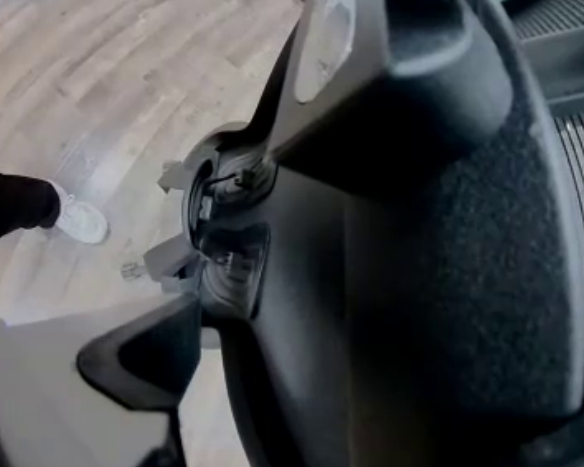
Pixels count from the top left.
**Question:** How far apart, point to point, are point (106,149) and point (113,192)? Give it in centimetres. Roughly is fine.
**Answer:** 15 centimetres.

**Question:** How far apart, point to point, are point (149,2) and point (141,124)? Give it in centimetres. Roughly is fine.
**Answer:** 59 centimetres.

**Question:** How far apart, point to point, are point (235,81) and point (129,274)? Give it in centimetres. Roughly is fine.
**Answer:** 90 centimetres.

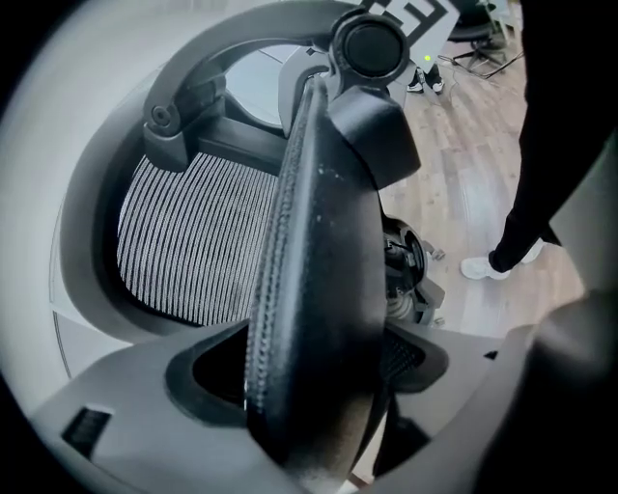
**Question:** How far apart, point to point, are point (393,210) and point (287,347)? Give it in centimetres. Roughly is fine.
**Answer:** 118 centimetres.

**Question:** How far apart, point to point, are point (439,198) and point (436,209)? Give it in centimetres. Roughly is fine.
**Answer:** 9 centimetres.

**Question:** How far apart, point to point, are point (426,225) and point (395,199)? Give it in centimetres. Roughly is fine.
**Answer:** 33 centimetres.

